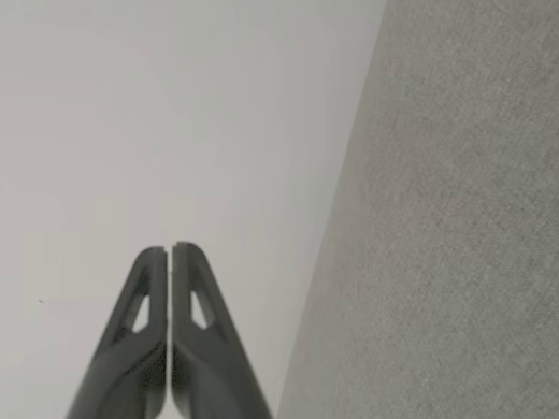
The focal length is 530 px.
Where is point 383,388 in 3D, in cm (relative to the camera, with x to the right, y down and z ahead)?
(5.7, 10.3, 33.7)

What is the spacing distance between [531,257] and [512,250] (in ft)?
0.034

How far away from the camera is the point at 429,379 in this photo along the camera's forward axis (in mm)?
282

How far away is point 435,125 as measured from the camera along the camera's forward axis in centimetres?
27.5

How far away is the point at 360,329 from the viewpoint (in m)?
0.373

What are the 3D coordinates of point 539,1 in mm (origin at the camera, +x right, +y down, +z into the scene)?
(91, -75, 207)

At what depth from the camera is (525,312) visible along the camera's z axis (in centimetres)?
21.6

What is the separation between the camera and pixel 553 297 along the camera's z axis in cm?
20.3

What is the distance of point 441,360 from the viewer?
0.892 ft

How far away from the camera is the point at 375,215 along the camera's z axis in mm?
347

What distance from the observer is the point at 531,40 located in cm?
21.1

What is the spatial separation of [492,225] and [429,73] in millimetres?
90

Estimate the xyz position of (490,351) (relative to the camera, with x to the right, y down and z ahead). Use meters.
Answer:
(0.081, 0.055, 0.236)

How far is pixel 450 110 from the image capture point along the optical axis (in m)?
0.264
